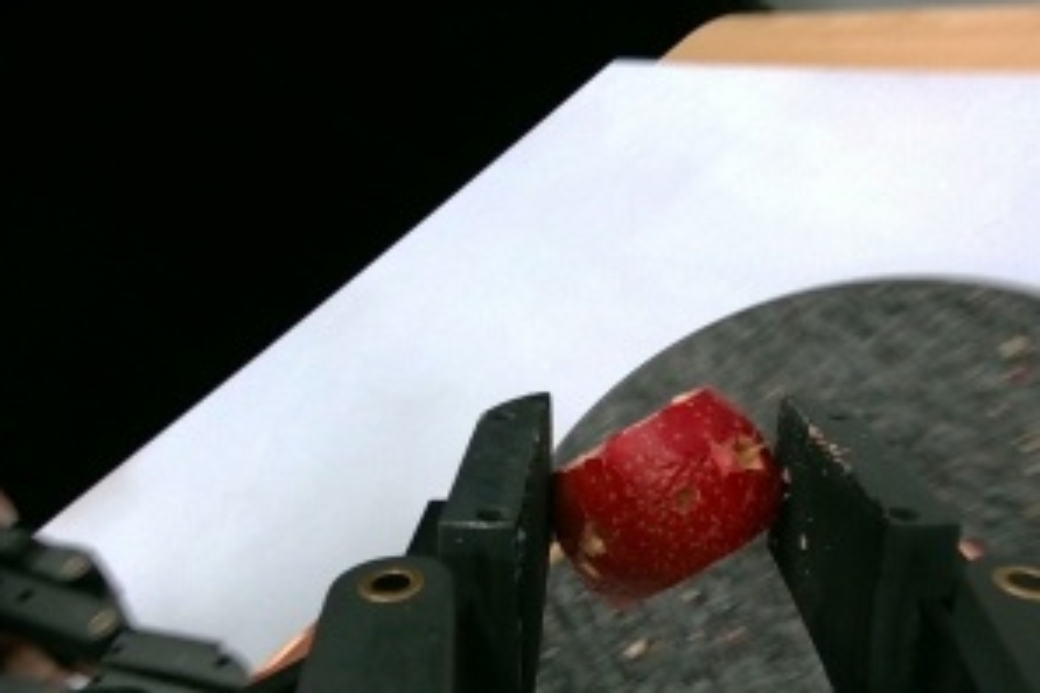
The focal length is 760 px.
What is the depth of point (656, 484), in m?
0.09
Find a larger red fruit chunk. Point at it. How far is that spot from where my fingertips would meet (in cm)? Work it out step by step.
Where the fingertips would meet: at (663, 450), depth ≈ 11.2 cm
Larger red fruit chunk: at (670, 495), depth ≈ 9.3 cm
Forward = object depth − fingertip depth = 9.3 − 11.2 = -1.9 cm
Right of the fingertips ≈ -0.1 cm
Down from the fingertips ≈ 0.4 cm
Straight-line distance = √(forward² + right² + down²) = √((-1.9)² + (-0.1)² + 0.4²) = 1.9 cm
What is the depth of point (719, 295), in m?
0.34
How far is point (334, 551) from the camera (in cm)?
33.5
